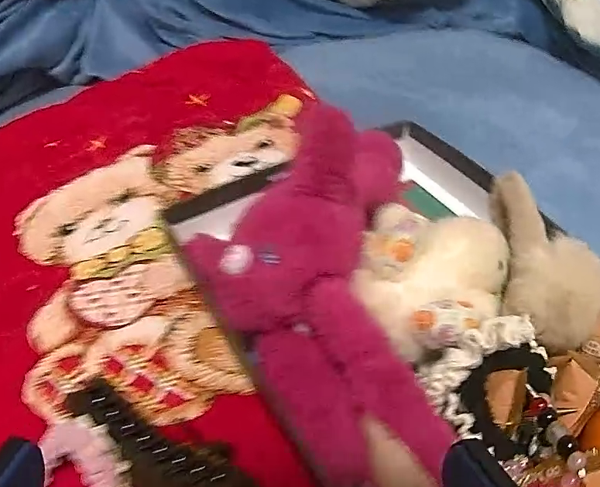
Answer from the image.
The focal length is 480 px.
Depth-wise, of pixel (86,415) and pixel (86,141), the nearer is pixel (86,415).
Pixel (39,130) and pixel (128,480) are 46cm apart.
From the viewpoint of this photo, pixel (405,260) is 20cm away.
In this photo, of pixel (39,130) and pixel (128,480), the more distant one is pixel (39,130).
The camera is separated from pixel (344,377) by 19cm.
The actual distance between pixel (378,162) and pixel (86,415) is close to 23cm.
